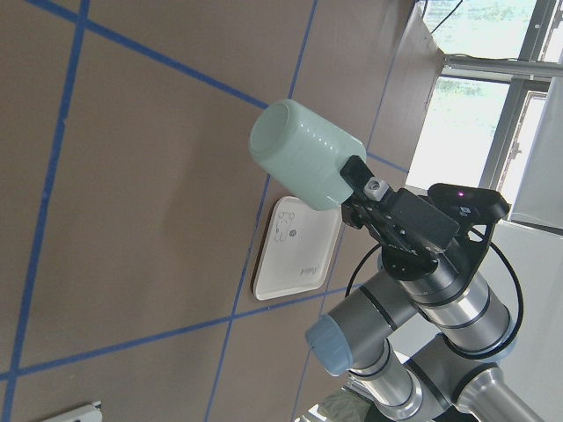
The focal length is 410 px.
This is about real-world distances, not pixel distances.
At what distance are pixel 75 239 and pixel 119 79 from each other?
0.197 meters

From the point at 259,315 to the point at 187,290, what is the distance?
0.248 m

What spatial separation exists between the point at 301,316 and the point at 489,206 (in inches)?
28.19

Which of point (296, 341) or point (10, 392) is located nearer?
point (10, 392)

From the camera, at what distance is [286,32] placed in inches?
27.10

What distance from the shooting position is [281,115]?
14.12 inches

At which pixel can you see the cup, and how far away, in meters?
(303, 154), 0.353 meters

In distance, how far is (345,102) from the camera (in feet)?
3.018

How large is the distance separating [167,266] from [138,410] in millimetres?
249

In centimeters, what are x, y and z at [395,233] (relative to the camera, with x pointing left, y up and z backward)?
(-10.6, -1.9, -38.0)

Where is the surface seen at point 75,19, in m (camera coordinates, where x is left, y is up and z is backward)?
(0.212, 0.199, -0.419)

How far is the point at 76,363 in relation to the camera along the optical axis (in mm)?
542

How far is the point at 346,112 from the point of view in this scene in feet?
3.075

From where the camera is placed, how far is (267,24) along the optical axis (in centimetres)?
64.8

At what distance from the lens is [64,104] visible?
1.428ft

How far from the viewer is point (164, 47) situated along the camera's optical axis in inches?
20.14

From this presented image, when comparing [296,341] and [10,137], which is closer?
[10,137]

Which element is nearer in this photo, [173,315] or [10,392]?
[10,392]
